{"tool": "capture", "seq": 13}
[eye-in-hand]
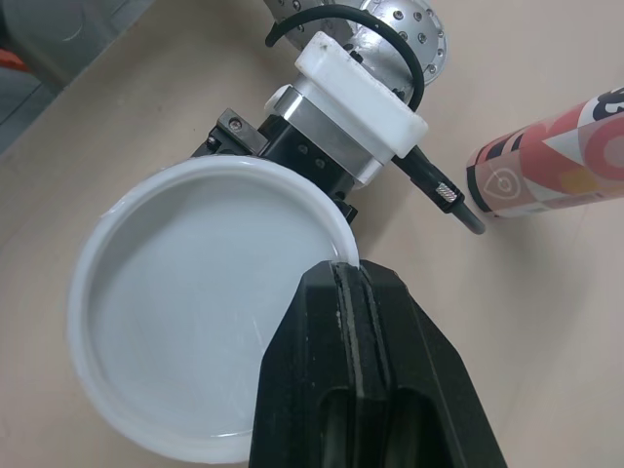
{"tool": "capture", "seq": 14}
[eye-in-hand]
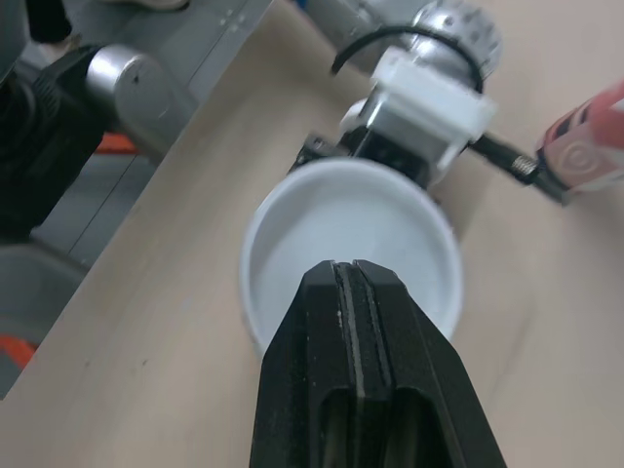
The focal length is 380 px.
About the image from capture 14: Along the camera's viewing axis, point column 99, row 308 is 8.7 in out.
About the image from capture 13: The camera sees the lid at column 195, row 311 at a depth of 4.0 in.
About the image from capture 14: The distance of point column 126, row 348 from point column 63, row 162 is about 8.3 in.
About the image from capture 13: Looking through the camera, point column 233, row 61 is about 9.4 in away.
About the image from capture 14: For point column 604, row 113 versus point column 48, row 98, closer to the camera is point column 604, row 113.
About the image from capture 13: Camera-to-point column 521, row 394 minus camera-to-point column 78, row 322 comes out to 8.3 in.
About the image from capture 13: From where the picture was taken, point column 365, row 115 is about 5.3 in away.
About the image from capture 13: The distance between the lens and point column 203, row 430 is 3.6 in.
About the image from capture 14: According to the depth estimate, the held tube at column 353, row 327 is 2.6 in from the camera.
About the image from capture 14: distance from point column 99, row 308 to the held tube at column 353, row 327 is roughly 8.1 in
